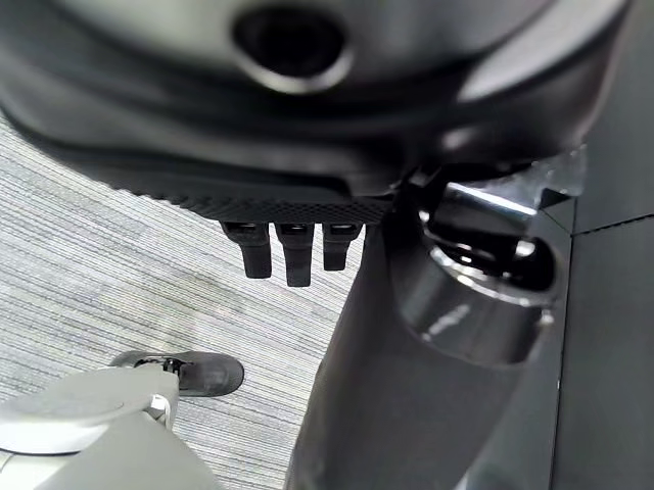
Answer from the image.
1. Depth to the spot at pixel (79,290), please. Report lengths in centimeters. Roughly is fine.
49 centimeters
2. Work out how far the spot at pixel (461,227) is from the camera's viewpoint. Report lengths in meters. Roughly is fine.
0.07 meters
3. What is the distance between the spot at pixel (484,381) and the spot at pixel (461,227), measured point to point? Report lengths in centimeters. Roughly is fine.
4 centimeters
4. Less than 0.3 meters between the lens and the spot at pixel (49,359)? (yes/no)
No
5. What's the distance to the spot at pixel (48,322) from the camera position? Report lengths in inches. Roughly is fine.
18 inches
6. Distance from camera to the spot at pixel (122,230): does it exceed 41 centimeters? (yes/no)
Yes
